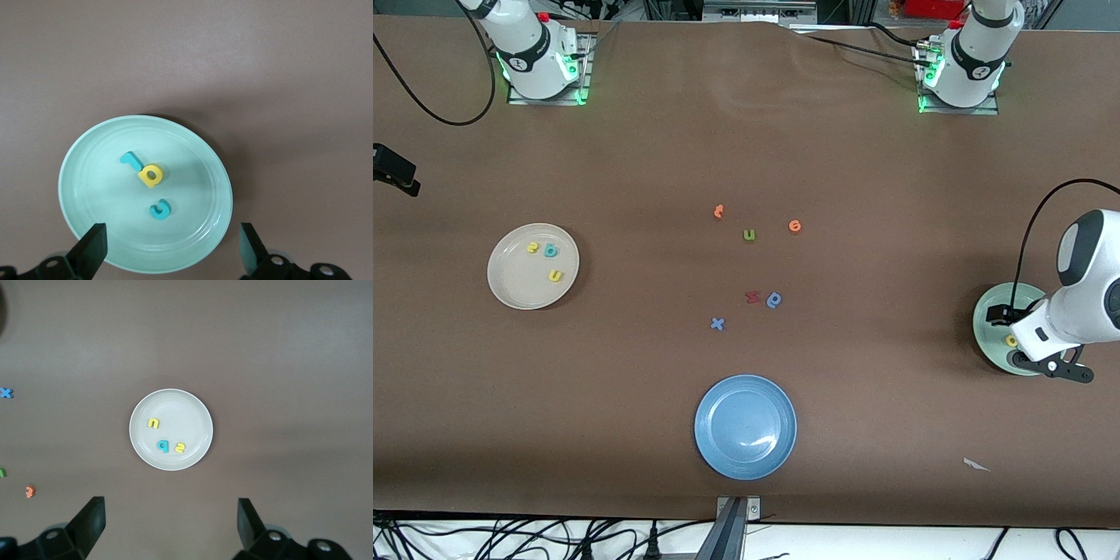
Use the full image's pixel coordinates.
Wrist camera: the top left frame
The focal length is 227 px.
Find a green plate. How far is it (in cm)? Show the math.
Location: (99, 193)
Edges: (78, 138), (213, 249)
Apparent size = √((213 − 78)² + (249 − 138)²) = 175 px
Physical size ≈ 19.7 cm
Distance from the camera = focal length × physical size ÷ apparent size = 227 × 19.7 ÷ 175 = 25.6 cm
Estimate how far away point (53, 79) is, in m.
0.247
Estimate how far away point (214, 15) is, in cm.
22.1
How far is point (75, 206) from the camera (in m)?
0.266
